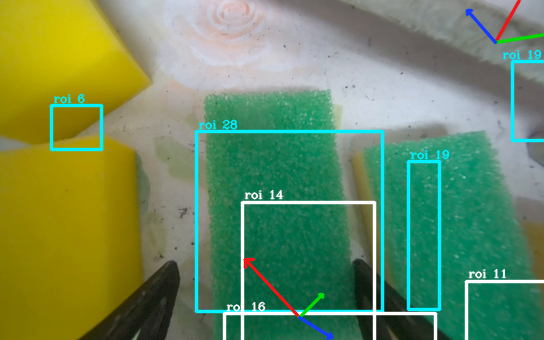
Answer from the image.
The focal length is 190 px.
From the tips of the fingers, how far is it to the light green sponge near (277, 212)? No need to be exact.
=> 31 millimeters
